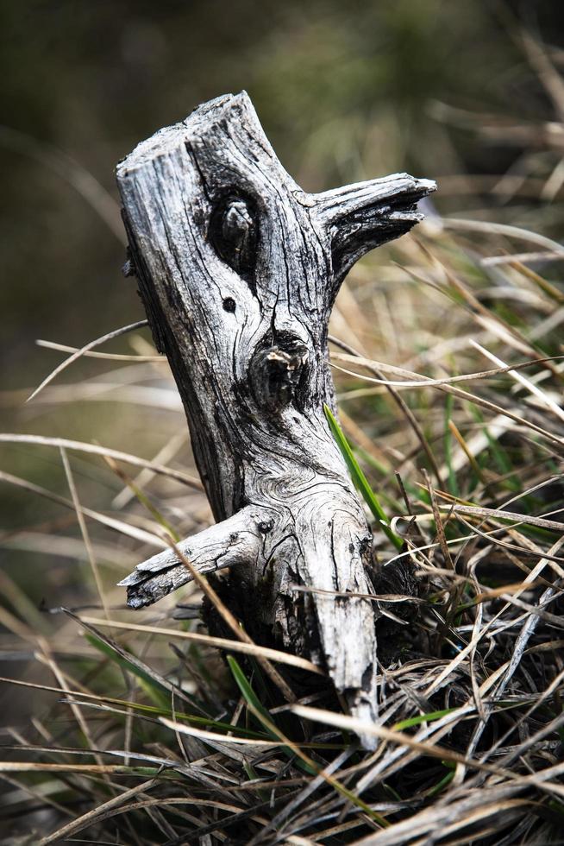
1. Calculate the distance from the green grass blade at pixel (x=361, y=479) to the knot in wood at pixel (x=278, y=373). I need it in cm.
about 5.2 cm
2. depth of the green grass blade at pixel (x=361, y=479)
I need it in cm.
about 26.2 cm
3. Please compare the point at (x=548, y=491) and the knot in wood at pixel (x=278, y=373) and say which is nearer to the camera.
the knot in wood at pixel (x=278, y=373)
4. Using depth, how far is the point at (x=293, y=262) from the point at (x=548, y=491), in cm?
about 15.7 cm
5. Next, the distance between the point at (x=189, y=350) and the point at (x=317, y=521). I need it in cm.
about 6.5 cm
